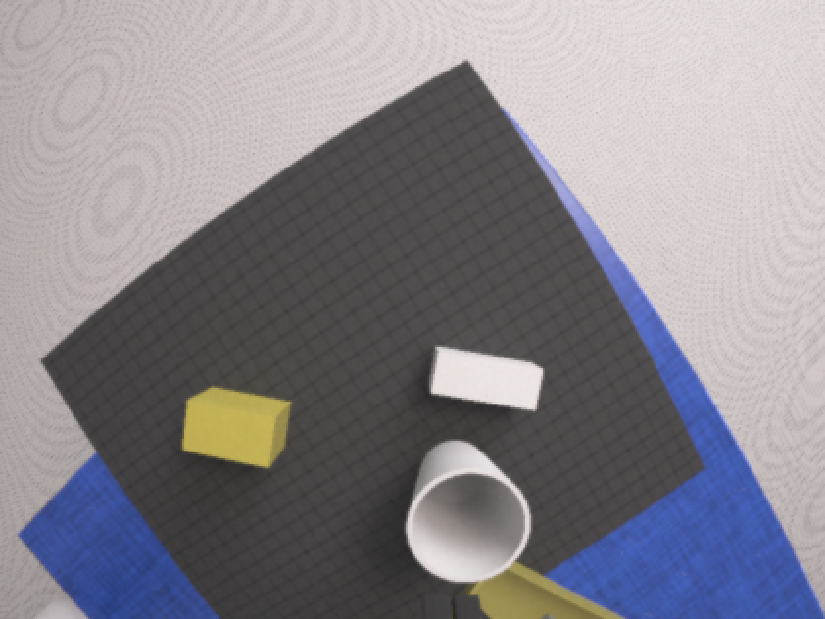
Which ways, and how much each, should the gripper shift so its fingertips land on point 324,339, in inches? 3.0 left / 1.8 up / 11.3 forward
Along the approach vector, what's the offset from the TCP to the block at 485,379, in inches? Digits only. 9.9
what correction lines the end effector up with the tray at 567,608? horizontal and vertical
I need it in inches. 4.6 right / 7.0 down
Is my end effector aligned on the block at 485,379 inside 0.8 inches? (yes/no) No.
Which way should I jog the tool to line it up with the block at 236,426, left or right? left
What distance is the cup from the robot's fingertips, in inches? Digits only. 10.8
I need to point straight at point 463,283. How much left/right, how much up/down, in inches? 0.9 right / 3.5 up
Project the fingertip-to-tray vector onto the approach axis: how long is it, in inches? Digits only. 11.3
